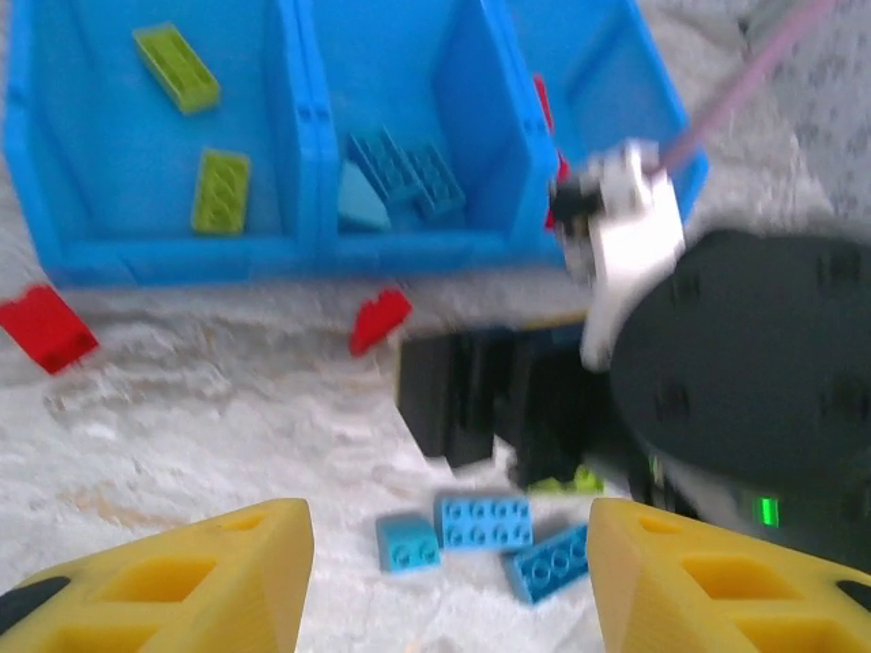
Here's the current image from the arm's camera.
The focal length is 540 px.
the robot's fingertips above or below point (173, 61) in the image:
below
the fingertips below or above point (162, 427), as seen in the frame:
below
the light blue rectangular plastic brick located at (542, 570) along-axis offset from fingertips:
18.0 cm
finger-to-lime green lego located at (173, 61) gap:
43.9 cm
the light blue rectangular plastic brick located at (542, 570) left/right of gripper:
right
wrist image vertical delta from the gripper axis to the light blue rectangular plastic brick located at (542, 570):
22.6 cm down
